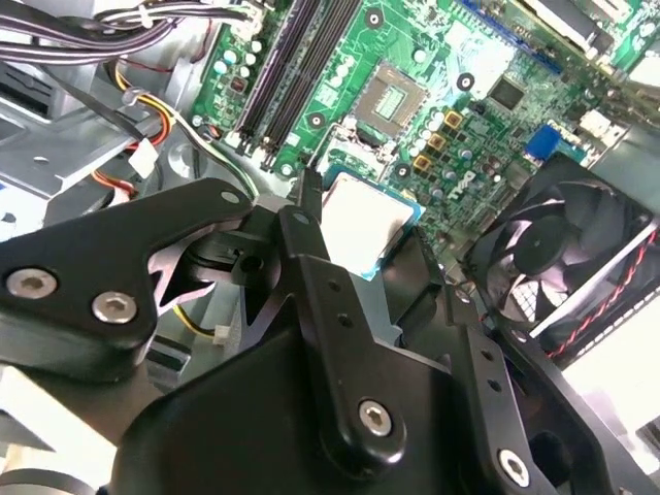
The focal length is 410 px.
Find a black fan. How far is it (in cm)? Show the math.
Pixel: (567, 222)
Opposite edges: (491, 306), (603, 184)
Apparent size = √((603 − 491)² + (306 − 184)²) = 166 px
Physical size ≈ 9.0 cm
Depth = focal length × physical size ÷ apparent size = 410 × 9.0 ÷ 166 = 22.2 cm
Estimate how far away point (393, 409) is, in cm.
6.6
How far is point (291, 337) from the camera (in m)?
0.078
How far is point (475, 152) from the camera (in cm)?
30.1
